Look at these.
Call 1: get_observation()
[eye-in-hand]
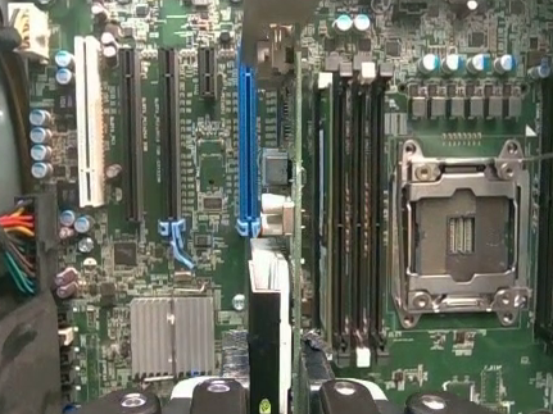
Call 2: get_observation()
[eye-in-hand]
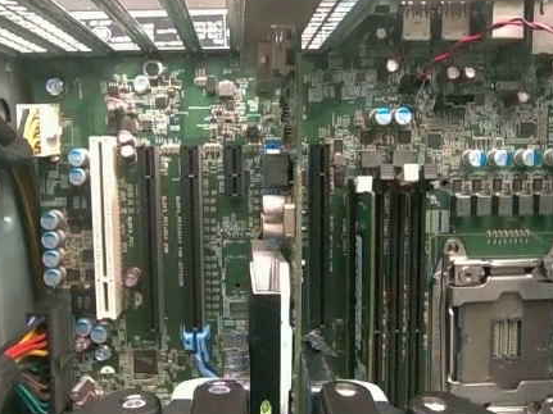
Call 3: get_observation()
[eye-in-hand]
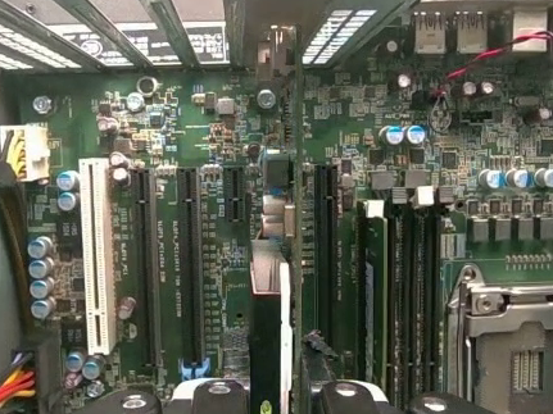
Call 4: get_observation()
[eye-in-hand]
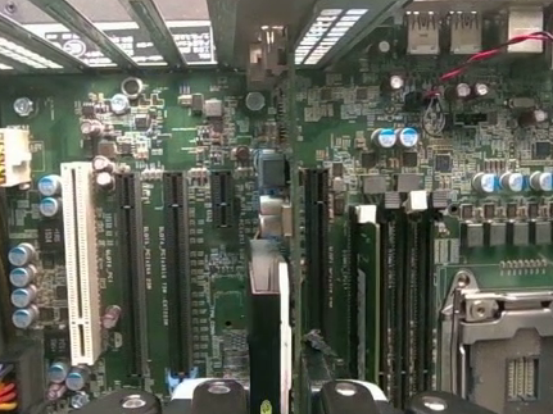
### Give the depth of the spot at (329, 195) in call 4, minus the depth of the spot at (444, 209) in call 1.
-2.1 inches

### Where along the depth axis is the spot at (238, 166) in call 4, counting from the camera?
8.7 inches

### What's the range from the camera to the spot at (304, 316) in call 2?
9.9 inches

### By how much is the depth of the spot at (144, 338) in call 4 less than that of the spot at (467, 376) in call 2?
1.5 inches

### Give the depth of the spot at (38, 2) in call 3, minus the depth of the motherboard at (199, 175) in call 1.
-5.8 inches

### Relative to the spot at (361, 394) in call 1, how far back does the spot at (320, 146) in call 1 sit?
6.0 inches

